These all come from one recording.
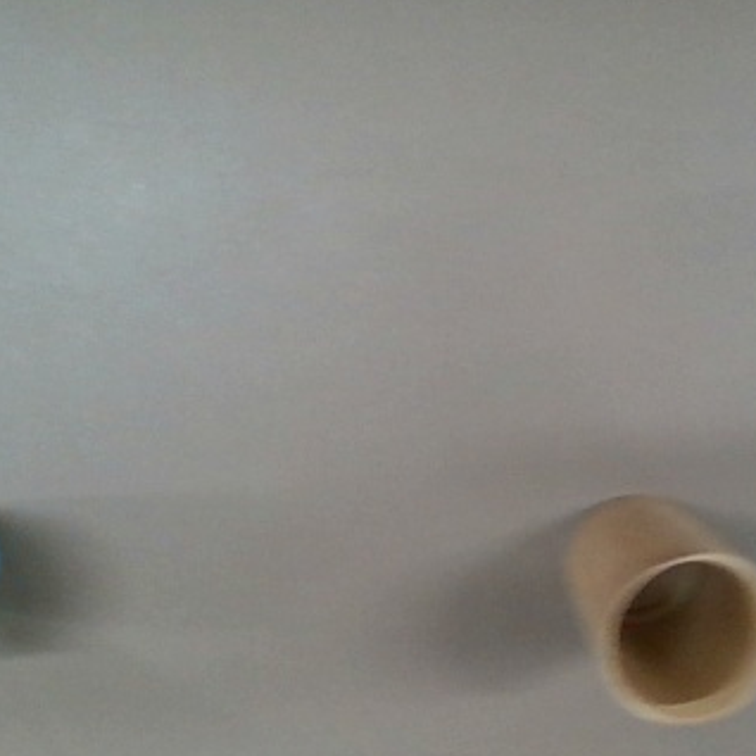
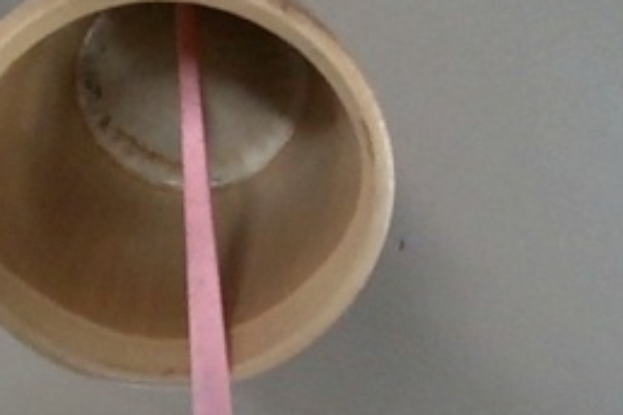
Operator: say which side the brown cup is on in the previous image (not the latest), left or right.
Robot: Right.
